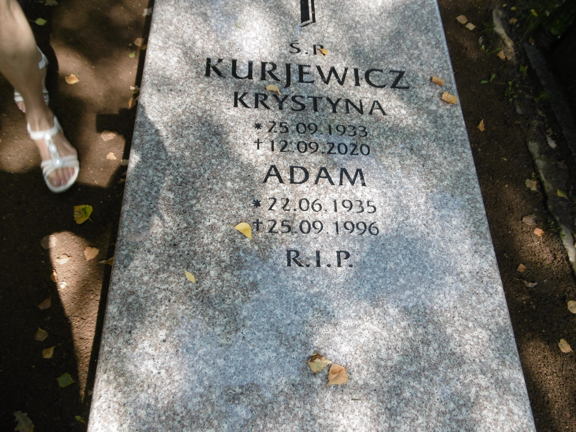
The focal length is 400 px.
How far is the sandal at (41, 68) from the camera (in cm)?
124.0
